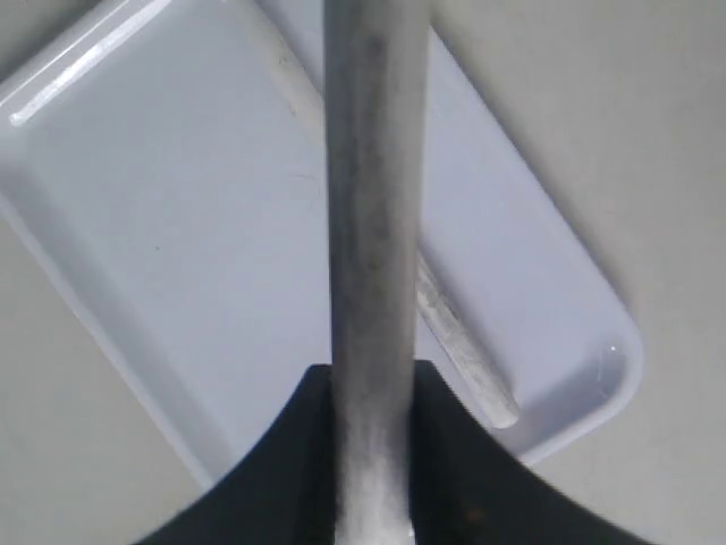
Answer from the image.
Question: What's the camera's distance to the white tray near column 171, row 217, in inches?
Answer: 10 in

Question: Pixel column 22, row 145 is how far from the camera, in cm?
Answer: 25 cm

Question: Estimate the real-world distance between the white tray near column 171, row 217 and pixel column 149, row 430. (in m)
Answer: 0.10 m

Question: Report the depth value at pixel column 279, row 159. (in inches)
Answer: 10 in

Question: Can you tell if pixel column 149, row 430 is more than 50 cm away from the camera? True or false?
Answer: false

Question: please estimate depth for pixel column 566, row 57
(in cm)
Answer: 23 cm

